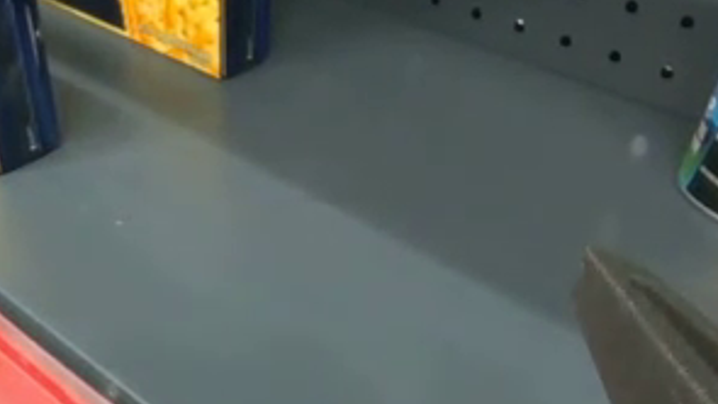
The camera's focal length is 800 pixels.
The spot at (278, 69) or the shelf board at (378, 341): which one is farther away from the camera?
the spot at (278, 69)
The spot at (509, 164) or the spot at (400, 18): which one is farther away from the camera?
the spot at (400, 18)
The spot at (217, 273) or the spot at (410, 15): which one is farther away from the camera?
the spot at (410, 15)
